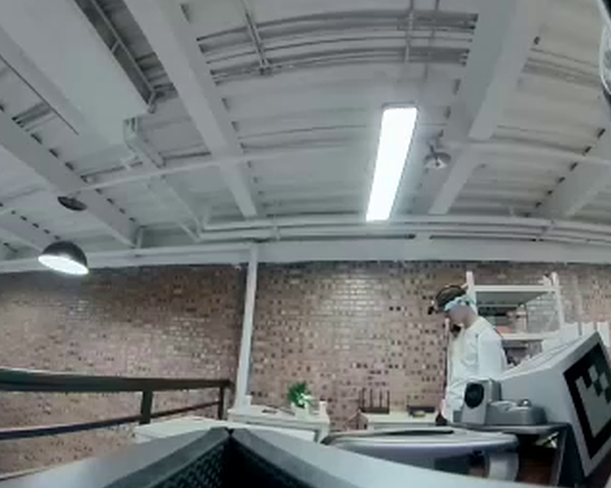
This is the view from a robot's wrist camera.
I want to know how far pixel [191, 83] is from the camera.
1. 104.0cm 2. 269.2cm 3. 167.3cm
3

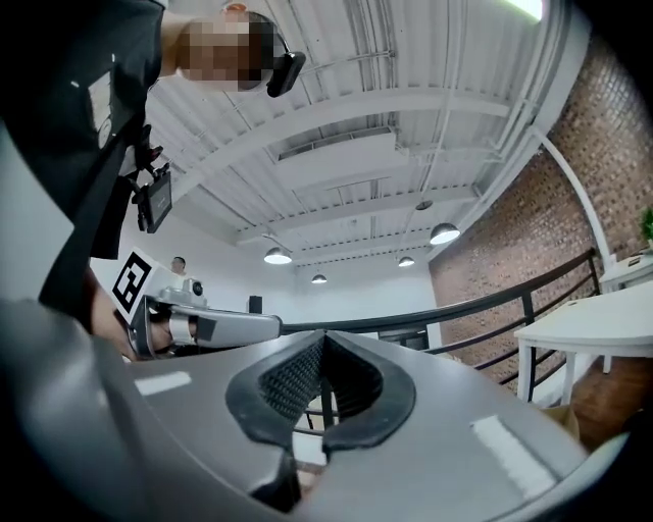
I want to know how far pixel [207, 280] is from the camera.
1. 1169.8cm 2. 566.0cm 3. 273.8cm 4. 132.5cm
3

